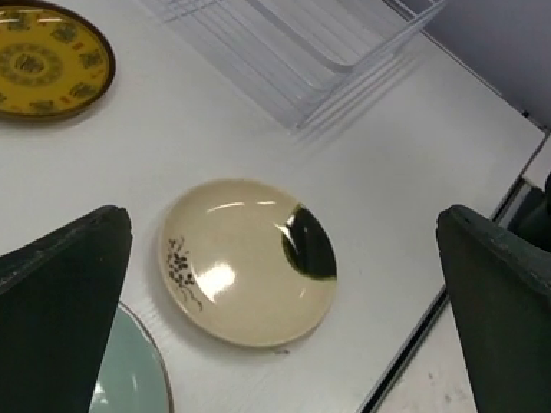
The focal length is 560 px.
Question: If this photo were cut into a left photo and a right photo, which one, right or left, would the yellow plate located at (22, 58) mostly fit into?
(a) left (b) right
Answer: a

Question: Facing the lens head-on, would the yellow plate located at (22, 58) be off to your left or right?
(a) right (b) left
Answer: a

